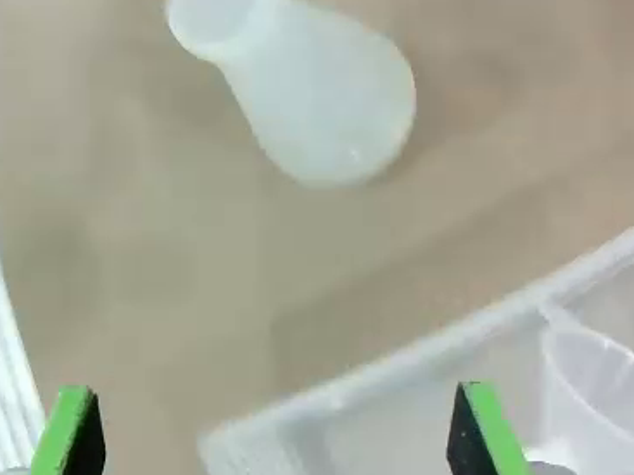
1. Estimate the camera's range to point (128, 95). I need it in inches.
17.4 inches.
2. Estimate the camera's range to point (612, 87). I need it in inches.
13.1 inches.
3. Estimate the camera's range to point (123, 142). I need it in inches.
17.3 inches.
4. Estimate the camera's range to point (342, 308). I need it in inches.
14.7 inches.
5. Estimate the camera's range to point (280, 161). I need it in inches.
14.4 inches.
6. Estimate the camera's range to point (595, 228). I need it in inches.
13.0 inches.
